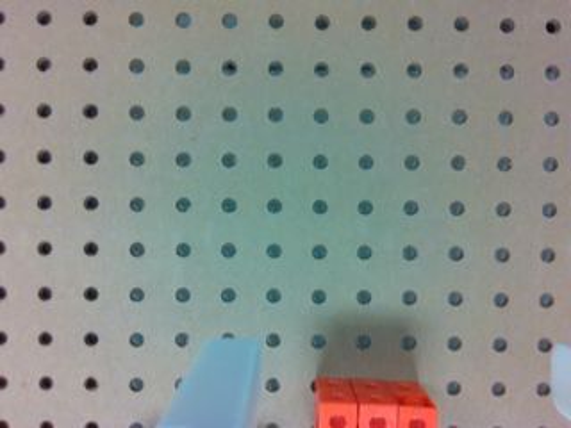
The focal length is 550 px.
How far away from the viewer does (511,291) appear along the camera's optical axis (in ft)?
1.012

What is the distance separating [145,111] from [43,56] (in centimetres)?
6.3

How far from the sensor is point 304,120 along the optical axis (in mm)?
304

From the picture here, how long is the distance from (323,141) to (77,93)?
13.9 centimetres

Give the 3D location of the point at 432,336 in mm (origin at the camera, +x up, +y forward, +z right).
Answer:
(-69, 309, 82)

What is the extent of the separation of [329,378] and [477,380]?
0.273ft

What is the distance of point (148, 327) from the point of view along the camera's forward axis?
30.8 cm

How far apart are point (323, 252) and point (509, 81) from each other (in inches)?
5.49

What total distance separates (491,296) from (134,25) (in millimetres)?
250

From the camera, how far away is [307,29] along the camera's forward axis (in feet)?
0.992

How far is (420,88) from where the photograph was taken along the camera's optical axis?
30.4cm

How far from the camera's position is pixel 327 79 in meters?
0.304

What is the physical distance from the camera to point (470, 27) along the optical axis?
30.3cm

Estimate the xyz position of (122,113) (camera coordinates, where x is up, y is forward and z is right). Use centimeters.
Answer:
(5.5, 30.5, -9.1)

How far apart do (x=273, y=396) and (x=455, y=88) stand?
20.0 centimetres

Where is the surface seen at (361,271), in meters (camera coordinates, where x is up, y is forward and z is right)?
(-0.033, 0.307, 0.042)

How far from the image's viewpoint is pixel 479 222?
1.007 ft

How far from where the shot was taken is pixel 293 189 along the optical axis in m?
0.306
